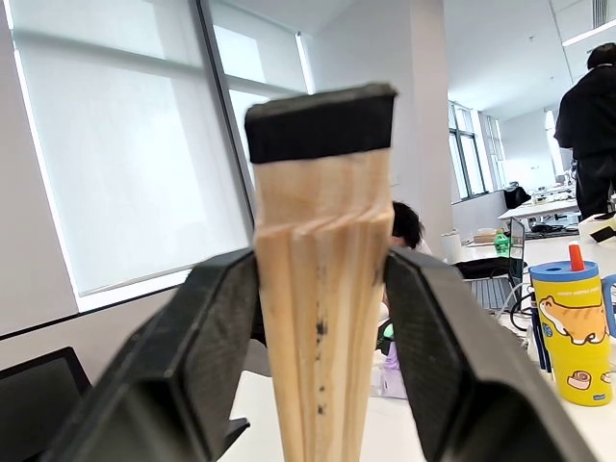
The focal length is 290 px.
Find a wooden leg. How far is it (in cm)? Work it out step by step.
Location: (323, 317)
Endpoints: (259, 272), (382, 272)
Apparent size = 382 - 259 = 123 px
Physical size ≈ 4.0 cm
Depth = focal length · physical size / apparent size = 290 · 4.0 / 123 = 9.4 cm
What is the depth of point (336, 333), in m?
0.101
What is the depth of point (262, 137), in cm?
8.1
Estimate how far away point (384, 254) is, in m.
0.093
